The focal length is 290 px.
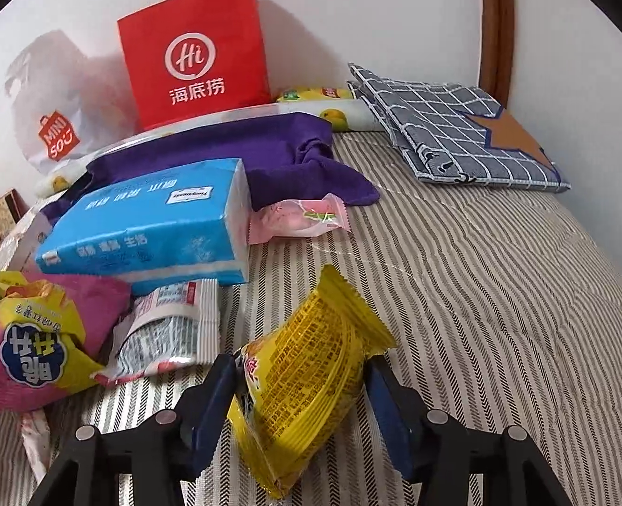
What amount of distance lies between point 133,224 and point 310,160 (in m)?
0.145

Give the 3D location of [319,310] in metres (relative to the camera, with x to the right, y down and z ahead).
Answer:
(0.003, 0.019, 0.092)

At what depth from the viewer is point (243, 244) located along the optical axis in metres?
0.173

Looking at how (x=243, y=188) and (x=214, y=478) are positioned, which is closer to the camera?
(x=214, y=478)

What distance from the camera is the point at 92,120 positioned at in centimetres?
35.1

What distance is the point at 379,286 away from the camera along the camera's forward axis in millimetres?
172

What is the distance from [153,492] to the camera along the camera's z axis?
3.5 centimetres

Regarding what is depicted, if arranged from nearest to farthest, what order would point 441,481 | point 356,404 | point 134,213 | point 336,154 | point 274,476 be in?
point 441,481
point 274,476
point 356,404
point 134,213
point 336,154

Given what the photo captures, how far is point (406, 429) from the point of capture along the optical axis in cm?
6.1

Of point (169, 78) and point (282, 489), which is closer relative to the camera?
point (282, 489)

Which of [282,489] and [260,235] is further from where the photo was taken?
[260,235]

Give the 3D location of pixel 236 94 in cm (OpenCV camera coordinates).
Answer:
(-11.4, -25.6, 39.8)

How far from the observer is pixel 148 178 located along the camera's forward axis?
0.598 feet

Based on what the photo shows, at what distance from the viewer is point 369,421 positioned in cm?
10.9

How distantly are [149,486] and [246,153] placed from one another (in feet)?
1.165

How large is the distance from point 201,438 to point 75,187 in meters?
0.412

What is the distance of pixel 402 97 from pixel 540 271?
346mm

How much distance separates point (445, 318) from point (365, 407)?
0.072 metres

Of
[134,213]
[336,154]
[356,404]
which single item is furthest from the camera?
[336,154]

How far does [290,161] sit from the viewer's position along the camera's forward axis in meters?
0.301

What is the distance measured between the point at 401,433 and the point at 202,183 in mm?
163

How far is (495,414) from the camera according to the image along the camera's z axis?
10.3 centimetres

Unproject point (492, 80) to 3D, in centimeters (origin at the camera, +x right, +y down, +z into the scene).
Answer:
(38.9, -38.6, 44.3)
